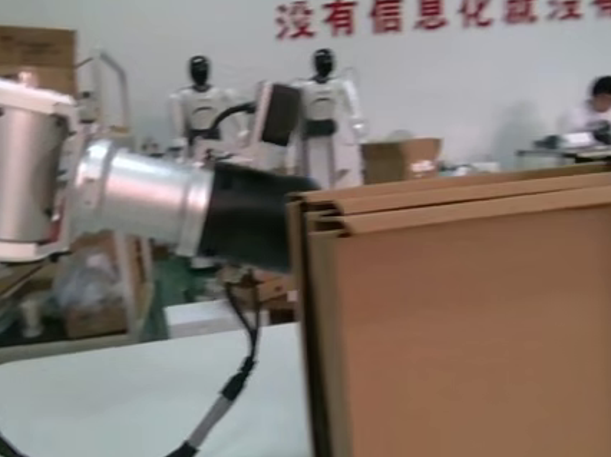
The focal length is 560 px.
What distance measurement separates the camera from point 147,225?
0.385 m

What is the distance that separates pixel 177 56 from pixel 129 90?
431 millimetres

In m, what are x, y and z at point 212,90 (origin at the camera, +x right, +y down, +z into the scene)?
(-0.643, -0.945, 3.912)

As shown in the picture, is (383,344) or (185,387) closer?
(383,344)

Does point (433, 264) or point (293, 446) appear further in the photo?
point (293, 446)

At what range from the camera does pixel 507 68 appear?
4555mm

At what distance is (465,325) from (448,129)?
177.47 inches

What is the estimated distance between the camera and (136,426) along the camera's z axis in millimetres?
561

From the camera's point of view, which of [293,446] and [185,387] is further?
[185,387]

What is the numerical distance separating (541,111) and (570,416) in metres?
4.815

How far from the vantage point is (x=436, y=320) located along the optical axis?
0.799 feet

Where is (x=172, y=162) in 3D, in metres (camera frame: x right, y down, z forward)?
(-0.095, -0.047, 0.398)

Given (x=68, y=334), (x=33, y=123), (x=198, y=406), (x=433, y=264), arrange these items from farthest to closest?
(x=68, y=334) → (x=198, y=406) → (x=33, y=123) → (x=433, y=264)

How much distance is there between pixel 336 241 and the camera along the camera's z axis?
22.2 cm

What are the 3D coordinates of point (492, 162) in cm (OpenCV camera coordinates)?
(147.7, -51.6, 465.8)

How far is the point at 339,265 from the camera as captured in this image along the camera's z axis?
229 millimetres

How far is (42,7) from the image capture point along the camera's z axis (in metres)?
3.944

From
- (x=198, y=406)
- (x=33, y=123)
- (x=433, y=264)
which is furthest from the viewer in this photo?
(x=198, y=406)

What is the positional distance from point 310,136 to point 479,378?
12.320 ft

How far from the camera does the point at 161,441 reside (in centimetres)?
52.9

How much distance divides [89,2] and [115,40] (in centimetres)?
31.0

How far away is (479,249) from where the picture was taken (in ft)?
0.795

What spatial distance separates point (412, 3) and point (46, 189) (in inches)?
174.04
